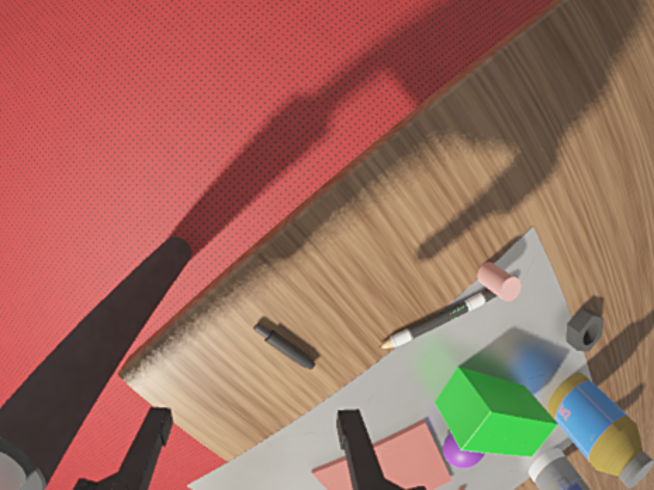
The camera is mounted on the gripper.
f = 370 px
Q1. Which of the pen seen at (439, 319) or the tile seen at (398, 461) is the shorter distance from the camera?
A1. The pen

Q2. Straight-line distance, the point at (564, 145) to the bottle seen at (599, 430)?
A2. 22.6 cm

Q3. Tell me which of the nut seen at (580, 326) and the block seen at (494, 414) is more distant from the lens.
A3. The nut

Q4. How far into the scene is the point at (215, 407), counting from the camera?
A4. 23.7 cm

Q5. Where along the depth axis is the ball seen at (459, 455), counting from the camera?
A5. 24.2 cm

